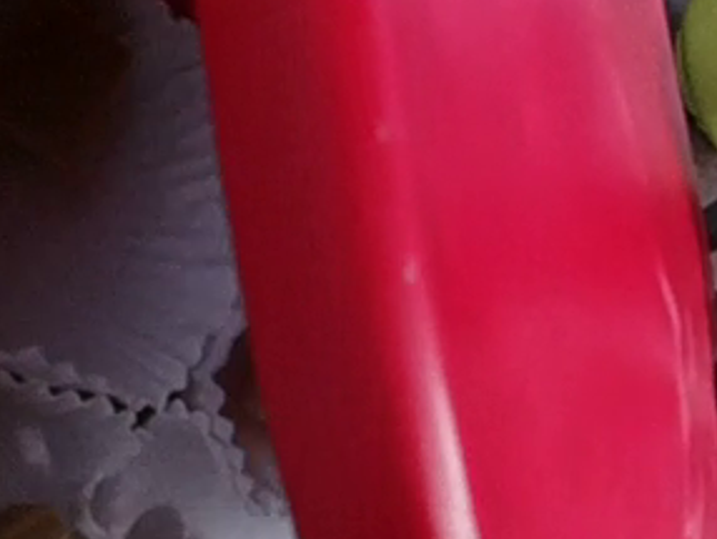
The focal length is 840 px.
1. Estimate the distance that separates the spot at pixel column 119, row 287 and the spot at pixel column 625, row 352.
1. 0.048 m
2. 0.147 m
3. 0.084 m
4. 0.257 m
3.
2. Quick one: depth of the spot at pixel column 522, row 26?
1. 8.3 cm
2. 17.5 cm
1.
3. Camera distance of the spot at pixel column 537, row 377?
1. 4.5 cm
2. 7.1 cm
2.
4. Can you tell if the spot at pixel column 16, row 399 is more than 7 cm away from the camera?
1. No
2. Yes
2.
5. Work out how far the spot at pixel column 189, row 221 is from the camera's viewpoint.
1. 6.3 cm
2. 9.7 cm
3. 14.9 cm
3.
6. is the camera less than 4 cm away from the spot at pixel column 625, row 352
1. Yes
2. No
2.
